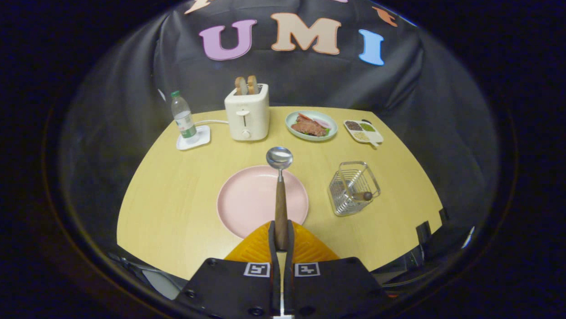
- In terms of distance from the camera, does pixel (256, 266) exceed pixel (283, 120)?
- no
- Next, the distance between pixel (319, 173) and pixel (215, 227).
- around 30.5 cm
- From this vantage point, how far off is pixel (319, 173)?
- around 39.5 cm
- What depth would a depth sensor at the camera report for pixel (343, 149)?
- around 47.9 cm
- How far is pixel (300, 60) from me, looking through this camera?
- around 56.3 cm
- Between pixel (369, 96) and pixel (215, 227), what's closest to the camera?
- pixel (215, 227)
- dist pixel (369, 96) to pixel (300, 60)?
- around 46.0 cm
